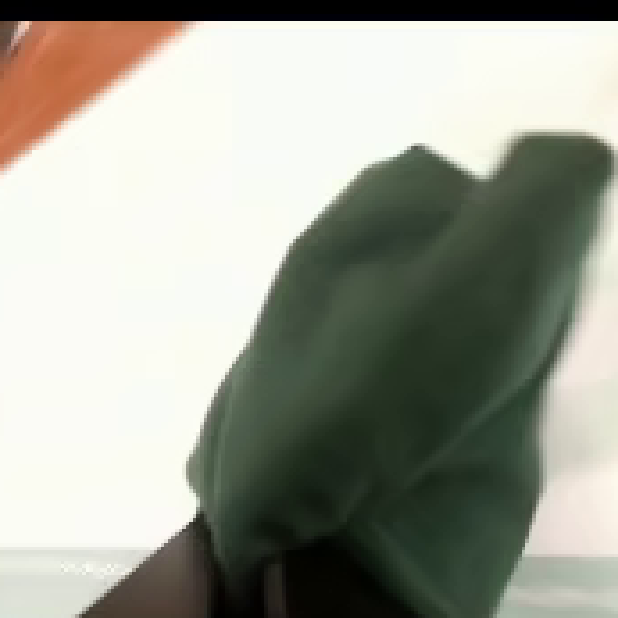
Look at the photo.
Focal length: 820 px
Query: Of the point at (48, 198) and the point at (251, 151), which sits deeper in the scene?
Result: point at (48, 198)
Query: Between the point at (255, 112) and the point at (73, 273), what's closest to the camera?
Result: point at (255, 112)
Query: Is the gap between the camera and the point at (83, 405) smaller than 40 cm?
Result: No.
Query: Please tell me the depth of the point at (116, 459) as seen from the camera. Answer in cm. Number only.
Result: 63.1
